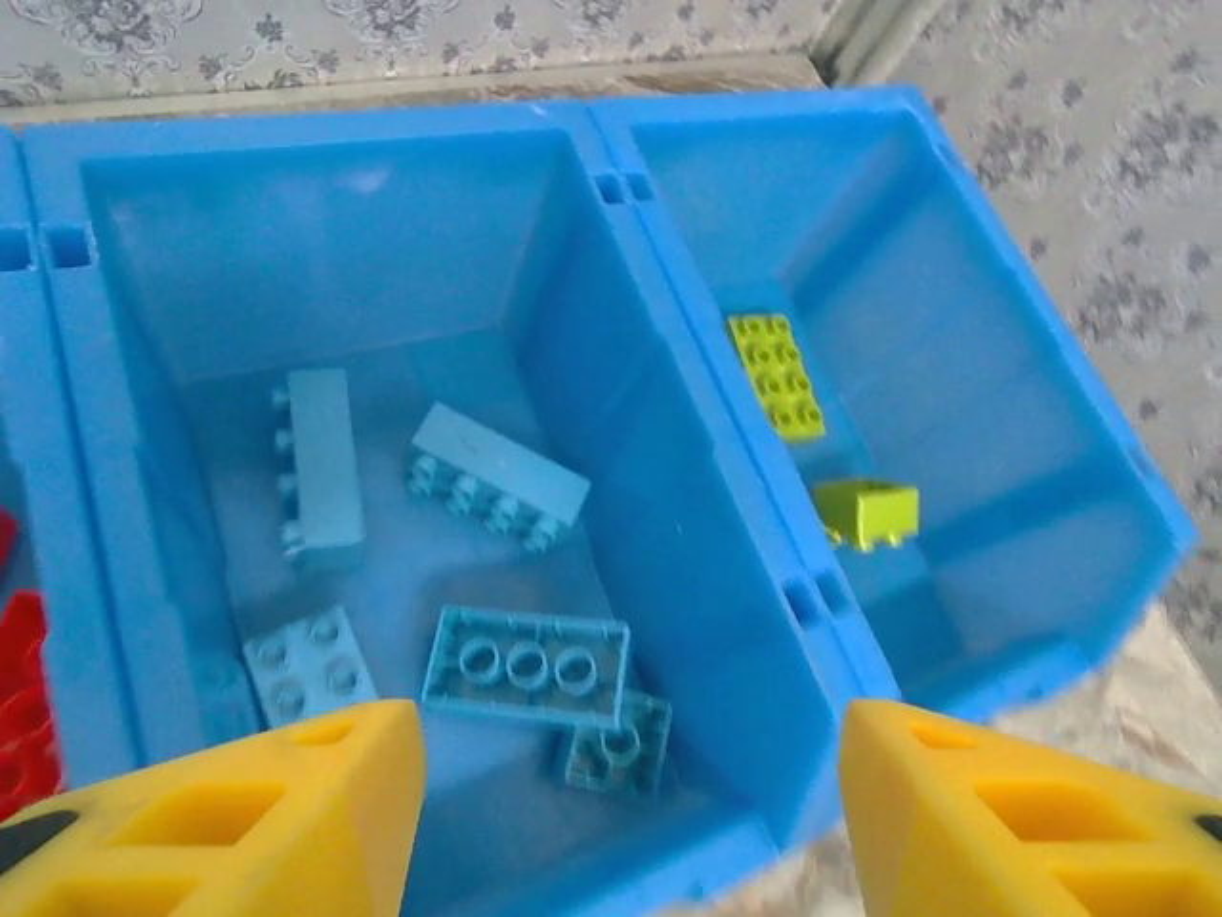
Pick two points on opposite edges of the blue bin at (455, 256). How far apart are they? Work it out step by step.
Actual size ≈ 15.8 cm
Edges: (96, 533), (775, 496)
Apparent size = sqrt((775 - 96)^2 + (533 - 496)^2) = 680 px
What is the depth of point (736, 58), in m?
0.48
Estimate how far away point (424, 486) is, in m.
0.27
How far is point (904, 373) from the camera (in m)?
0.33
